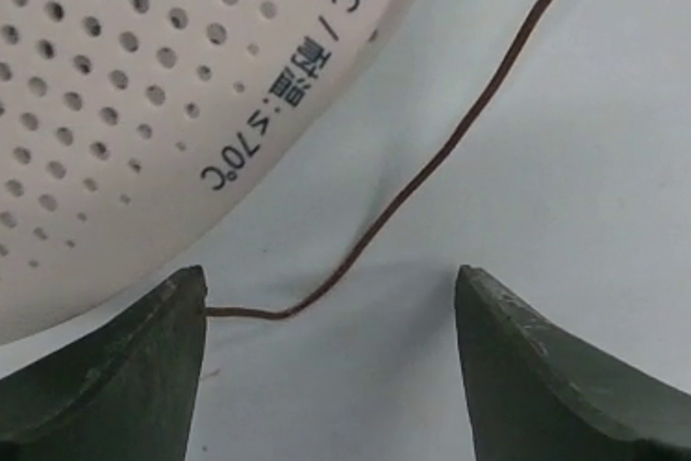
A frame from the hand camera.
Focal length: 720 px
What lateral correction lines the TCP up with the pale round spool at pixel (17,24)? Answer in a sentence. Answer: The side-to-side move that centers the gripper on the pale round spool at pixel (17,24) is 3.5 centimeters left.
Depth of the pale round spool at pixel (17,24) from the viewer? Answer in a sentence. Answer: The depth of the pale round spool at pixel (17,24) is 8.2 centimeters.
